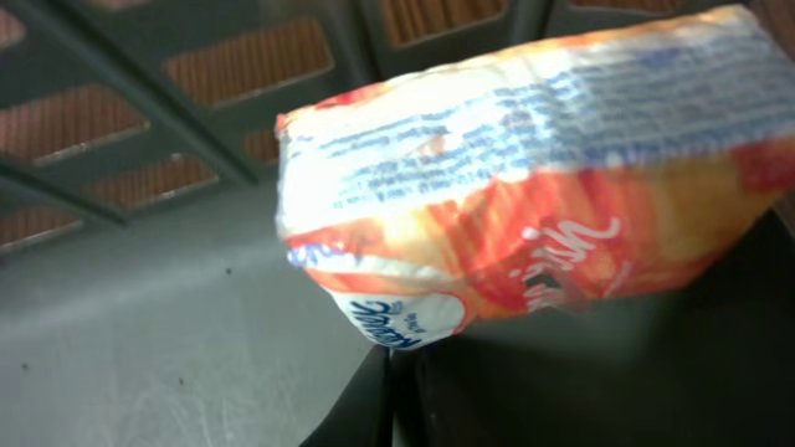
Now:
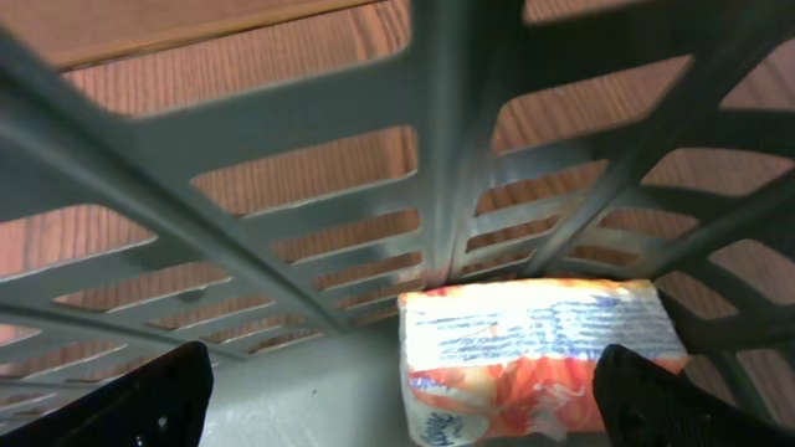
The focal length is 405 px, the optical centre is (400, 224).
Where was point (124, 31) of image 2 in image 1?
out of view
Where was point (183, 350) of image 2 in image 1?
on the gripper
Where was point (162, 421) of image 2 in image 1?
on the gripper
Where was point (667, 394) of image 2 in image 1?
on the gripper
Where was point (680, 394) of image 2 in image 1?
on the gripper
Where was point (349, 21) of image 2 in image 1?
out of view
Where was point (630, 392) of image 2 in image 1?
on the gripper
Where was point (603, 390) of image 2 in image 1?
on the gripper
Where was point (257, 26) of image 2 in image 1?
out of view
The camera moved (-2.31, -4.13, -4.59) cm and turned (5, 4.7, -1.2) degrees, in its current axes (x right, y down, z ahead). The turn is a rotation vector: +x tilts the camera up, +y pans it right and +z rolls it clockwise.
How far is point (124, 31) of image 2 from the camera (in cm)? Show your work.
Match in image 1: out of view, so can't triangulate
Depth by eye ≈ 25.3 cm
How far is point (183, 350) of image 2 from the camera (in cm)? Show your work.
Match in image 1: it moves with the camera, so can't triangulate
Depth by eye ≈ 8.7 cm
